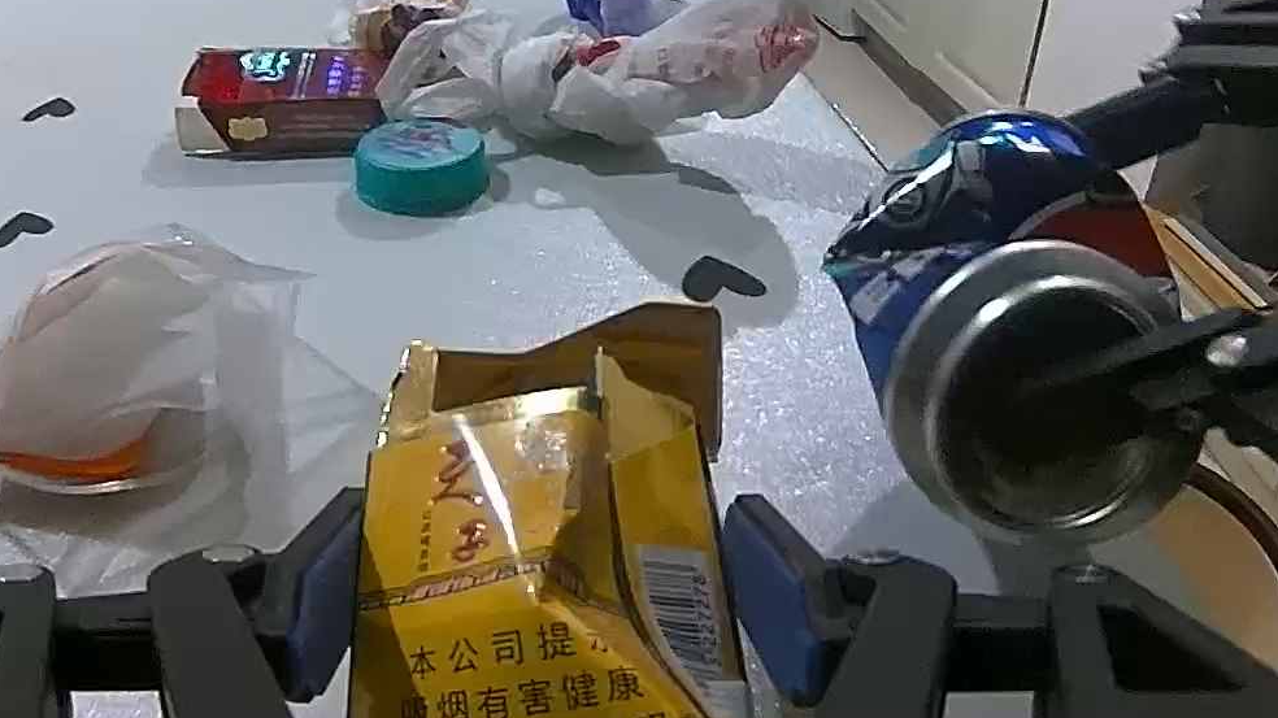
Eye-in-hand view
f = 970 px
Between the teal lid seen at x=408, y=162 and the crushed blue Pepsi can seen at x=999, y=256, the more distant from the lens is the teal lid.
